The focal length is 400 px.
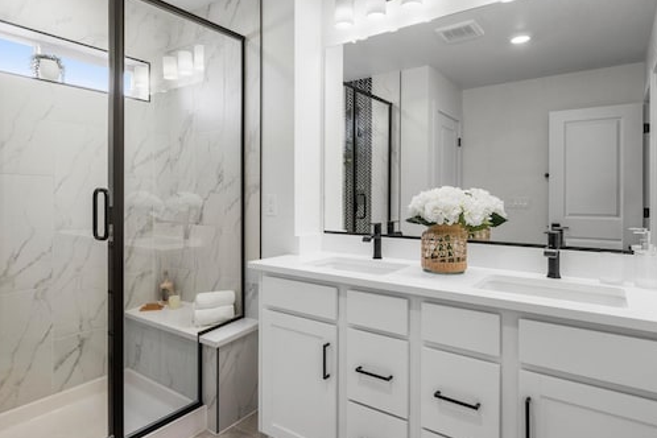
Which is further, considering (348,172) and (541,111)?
(348,172)

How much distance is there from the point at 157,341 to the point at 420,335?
4.47 feet

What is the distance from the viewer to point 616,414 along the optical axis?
119 centimetres

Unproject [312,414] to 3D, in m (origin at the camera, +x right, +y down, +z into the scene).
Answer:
(-0.08, 0.85, 1.79)

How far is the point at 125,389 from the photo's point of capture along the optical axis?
1864mm

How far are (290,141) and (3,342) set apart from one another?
1815 mm

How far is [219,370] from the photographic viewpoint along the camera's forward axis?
2.17 m

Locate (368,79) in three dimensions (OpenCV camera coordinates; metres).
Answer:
(0.23, -0.80, 2.29)

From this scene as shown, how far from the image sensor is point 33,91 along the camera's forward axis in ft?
6.38

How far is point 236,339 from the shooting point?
223cm

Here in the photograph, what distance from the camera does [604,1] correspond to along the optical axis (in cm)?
169

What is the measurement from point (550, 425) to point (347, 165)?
1.57m

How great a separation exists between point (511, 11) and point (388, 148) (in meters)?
0.85

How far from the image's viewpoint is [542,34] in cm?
181

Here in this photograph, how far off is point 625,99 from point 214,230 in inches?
80.6

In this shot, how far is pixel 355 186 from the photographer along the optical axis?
94.0 inches

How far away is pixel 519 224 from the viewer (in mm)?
1865

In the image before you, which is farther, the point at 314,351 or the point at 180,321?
the point at 180,321

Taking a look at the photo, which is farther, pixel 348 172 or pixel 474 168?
pixel 348 172

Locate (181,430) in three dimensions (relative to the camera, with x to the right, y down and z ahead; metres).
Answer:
(-0.76, 1.08, 2.07)

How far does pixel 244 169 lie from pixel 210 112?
1.32 feet
